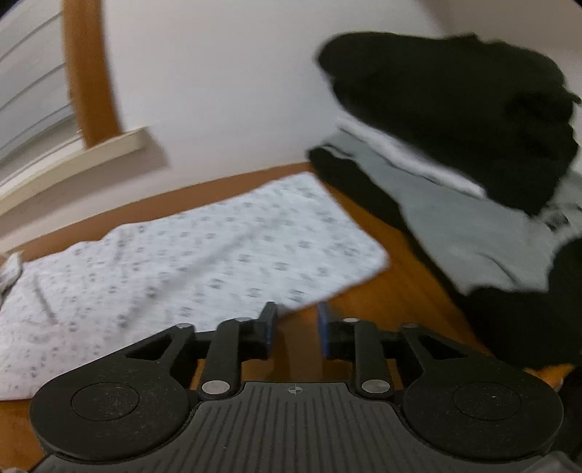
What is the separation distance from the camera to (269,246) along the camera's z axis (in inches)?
8.85

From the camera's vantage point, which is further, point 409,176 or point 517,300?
point 409,176

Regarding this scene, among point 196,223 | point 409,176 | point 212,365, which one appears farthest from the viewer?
point 196,223

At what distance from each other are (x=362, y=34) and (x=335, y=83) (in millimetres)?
85

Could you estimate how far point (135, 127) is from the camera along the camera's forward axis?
0.321m

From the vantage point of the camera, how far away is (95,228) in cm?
32.4

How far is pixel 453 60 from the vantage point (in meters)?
0.153

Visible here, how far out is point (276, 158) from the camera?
0.404 m

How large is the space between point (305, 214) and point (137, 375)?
221 mm

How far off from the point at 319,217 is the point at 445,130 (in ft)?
0.451

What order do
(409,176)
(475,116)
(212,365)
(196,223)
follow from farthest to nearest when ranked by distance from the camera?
(196,223), (409,176), (475,116), (212,365)

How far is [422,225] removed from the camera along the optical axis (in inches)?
7.37

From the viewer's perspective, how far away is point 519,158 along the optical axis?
0.451 feet

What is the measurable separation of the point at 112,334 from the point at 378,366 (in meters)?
0.183

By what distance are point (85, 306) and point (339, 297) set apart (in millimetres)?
218

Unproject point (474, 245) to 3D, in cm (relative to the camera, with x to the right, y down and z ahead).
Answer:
(11.4, 0.1, 15.2)

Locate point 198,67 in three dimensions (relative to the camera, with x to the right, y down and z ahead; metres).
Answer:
(-0.140, -0.247, 0.305)

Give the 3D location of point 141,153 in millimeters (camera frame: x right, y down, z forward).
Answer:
(-237, -137, 345)

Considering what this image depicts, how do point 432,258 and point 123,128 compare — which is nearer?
point 432,258

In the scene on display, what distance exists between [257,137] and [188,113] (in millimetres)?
110

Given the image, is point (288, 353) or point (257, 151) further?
point (257, 151)

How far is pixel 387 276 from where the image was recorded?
0.184m

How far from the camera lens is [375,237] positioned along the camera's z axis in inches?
8.87
